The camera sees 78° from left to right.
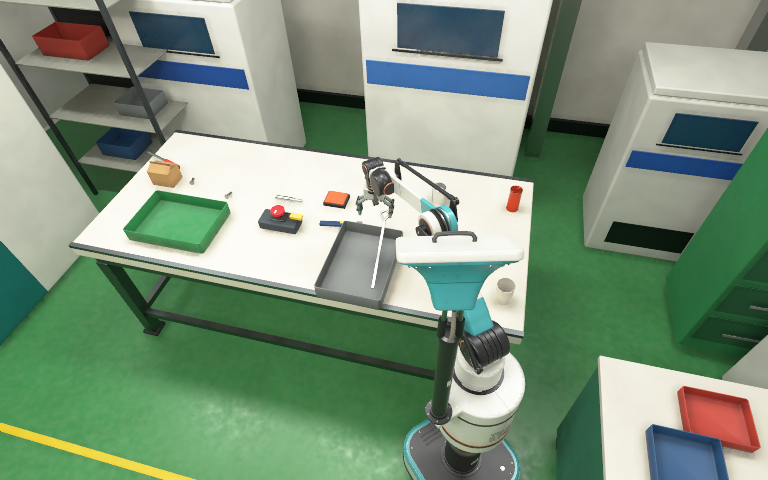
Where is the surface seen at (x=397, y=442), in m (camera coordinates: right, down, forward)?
(0.071, 1.066, 2.485)

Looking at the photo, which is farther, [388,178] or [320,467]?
[320,467]

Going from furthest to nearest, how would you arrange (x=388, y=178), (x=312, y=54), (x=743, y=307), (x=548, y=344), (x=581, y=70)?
(x=312, y=54) → (x=581, y=70) → (x=548, y=344) → (x=743, y=307) → (x=388, y=178)

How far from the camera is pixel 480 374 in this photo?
1532mm

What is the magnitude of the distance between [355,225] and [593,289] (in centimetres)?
176.6

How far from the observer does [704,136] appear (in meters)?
2.532

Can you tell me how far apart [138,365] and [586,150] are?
3789 millimetres

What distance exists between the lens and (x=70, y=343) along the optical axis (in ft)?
9.639

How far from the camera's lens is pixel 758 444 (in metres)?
1.598

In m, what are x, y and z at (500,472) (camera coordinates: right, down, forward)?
(0.540, 1.077, 2.187)

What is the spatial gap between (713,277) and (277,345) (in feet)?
8.027

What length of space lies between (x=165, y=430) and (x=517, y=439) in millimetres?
1887

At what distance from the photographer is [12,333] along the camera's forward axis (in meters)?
2.998

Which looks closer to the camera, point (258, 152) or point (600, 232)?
point (258, 152)

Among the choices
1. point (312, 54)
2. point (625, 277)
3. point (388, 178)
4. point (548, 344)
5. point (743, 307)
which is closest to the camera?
point (388, 178)

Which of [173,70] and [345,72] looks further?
[345,72]

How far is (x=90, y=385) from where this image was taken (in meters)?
2.746

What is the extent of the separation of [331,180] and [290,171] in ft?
0.834

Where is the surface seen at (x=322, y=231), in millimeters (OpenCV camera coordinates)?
(-307, -42, 2355)

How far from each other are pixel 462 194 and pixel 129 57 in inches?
91.77

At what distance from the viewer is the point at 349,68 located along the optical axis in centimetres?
438.2

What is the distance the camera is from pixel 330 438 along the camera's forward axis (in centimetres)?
250.7

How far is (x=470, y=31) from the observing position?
2621mm
